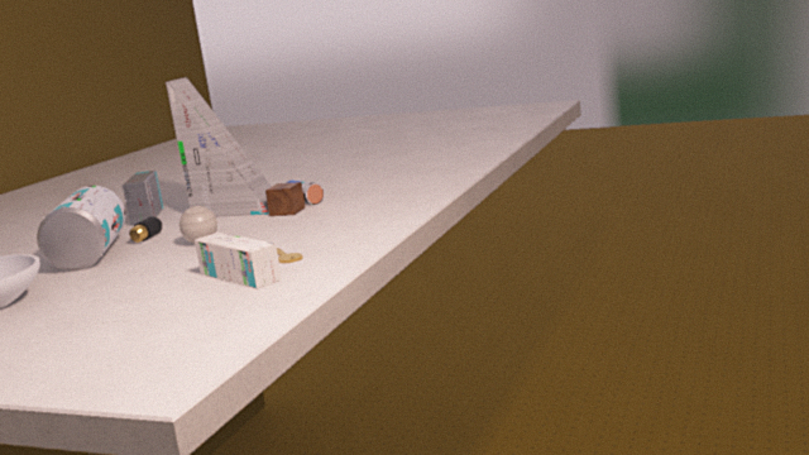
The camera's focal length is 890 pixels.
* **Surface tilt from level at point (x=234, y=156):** 58 degrees
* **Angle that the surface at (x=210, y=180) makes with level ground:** 90 degrees
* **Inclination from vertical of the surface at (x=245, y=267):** 0 degrees
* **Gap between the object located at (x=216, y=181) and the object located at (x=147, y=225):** 6.1 cm
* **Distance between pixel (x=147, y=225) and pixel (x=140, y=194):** 9.8 cm
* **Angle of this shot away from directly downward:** 76 degrees
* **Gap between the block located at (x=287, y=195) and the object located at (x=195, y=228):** 8.5 cm
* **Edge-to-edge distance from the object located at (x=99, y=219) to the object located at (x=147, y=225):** 1.1 cm
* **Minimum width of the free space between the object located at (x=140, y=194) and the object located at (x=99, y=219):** 6.3 cm
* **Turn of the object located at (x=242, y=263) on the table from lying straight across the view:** 46 degrees
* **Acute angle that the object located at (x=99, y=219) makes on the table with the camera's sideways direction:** 83 degrees
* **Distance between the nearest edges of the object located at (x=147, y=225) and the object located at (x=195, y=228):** 5.5 cm
